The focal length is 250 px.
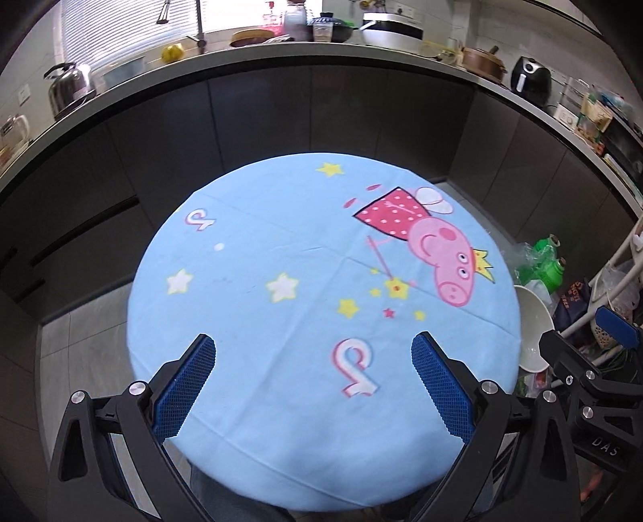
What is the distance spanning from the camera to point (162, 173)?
2.236 ft

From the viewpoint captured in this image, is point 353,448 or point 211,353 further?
point 353,448

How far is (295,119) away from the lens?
76.5cm

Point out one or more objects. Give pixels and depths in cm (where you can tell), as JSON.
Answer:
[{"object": "light blue cartoon-pig cloth", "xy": [281, 321], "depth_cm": 26.1}, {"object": "dark curved counter", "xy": [322, 60], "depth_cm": 61.1}, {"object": "white waste bin", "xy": [535, 325]}]

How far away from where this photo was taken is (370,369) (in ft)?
0.757

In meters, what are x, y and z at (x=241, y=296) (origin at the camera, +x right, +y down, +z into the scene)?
(-0.086, 0.030, 0.278)

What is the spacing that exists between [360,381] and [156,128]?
0.836 metres

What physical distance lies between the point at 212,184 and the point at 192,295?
0.773 ft

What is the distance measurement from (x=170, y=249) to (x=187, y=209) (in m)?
0.090

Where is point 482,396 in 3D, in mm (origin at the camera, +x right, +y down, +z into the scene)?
(56, 42, 60)

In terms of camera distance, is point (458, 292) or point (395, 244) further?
point (395, 244)

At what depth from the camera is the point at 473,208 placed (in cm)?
131.4

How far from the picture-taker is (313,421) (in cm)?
19.8

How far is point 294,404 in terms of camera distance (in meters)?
0.208

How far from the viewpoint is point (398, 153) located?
110.3 cm

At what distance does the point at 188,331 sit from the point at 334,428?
0.186 metres

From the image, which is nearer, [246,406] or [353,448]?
[353,448]

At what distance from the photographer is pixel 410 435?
18.5cm
